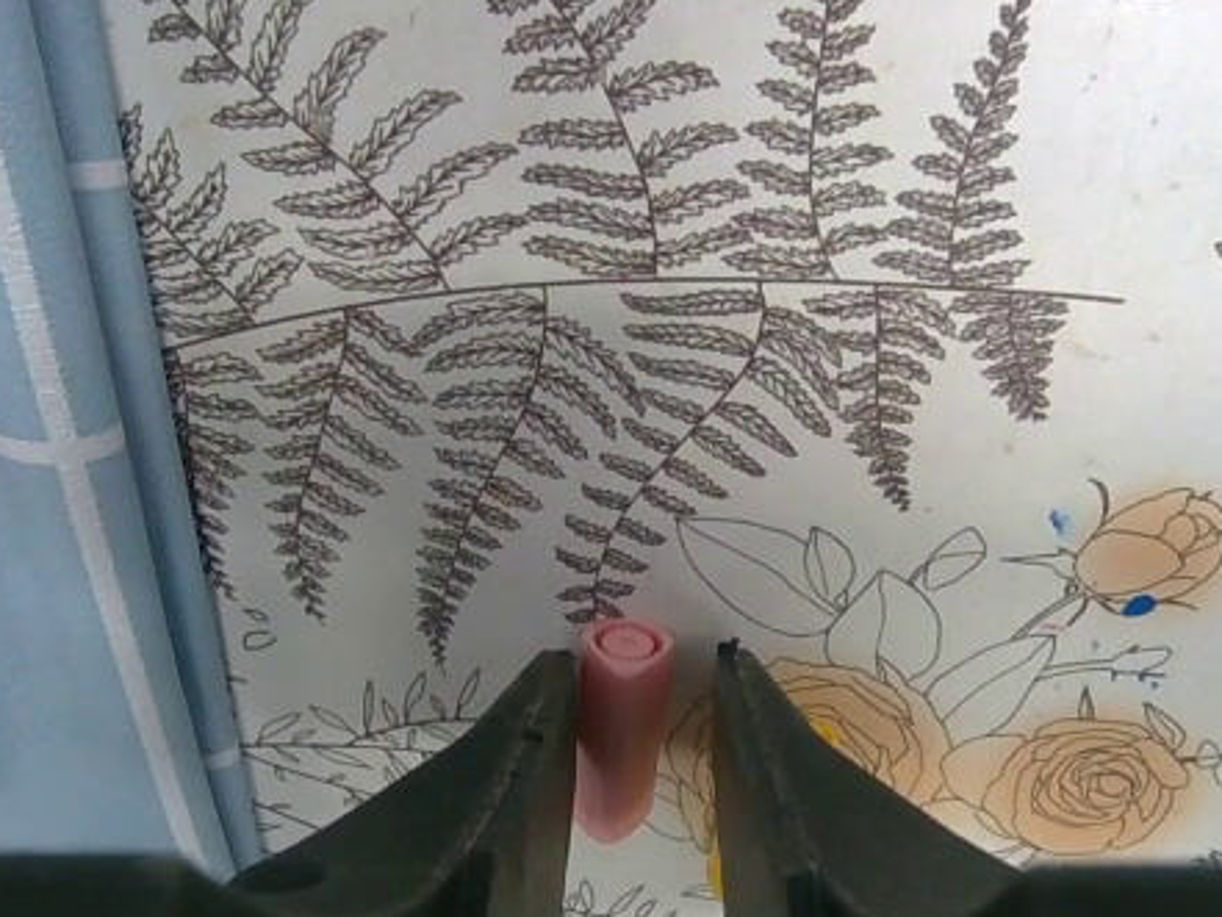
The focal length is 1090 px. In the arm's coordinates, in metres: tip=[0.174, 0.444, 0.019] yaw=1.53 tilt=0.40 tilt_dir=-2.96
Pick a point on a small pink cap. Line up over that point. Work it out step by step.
Small pink cap: at (627, 657)
Spot straight below the gripper: (644, 678)
Offset right in the image ≈ -0.002 m
Offset up in the image ≈ 0.006 m
Image right, in the arm's axes = (cos(yaw), sin(yaw)) = (cos(1.53), sin(1.53)) = (0.041, 0.999)
Image up, in the arm's axes = (-sin(yaw), cos(yaw)) = (-0.999, 0.041)
Move = offset right × image right + offset up × image up = -0.002 × (0.041, 0.999) + 0.006 × (-0.999, 0.041) = (-0.006, -0.002) m
Target = tip + move = (0.174, 0.444) + (-0.006, -0.002) = (0.168, 0.442) m
Length of the move = √((-0.006)² + (-0.002)²) = 0.006 m
Lined up before moving (within 0.02 m)? 0.006 < 0.02, so yes
